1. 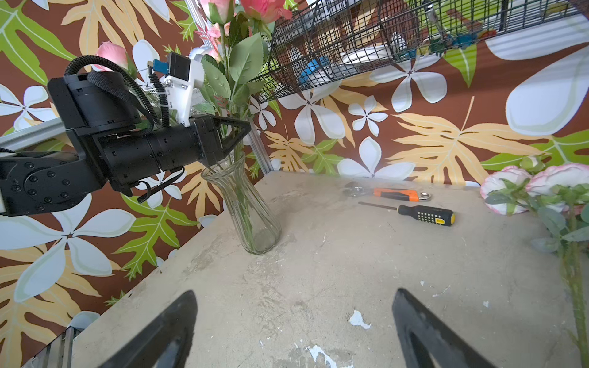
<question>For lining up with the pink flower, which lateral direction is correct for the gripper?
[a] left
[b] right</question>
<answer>b</answer>
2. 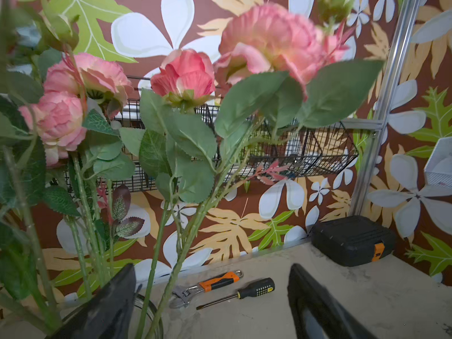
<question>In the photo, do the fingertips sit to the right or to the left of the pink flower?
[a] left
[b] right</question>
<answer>b</answer>
